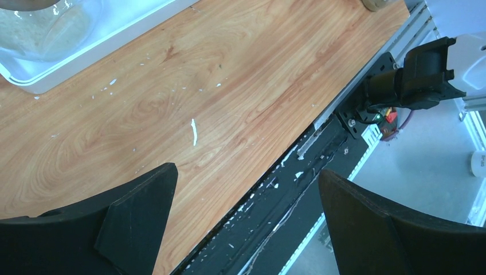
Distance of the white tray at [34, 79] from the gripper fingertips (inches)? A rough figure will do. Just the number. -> 8
